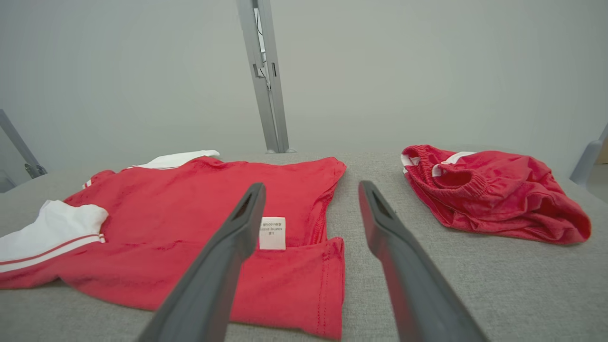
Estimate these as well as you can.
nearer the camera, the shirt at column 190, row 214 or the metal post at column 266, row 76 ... the shirt
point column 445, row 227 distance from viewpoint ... 25 centimeters
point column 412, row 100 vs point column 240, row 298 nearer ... point column 240, row 298
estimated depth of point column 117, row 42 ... 65 centimeters
